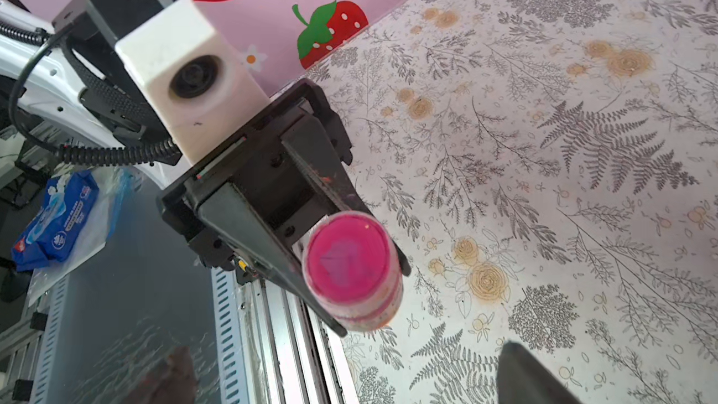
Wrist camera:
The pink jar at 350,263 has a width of 1.2 inches.
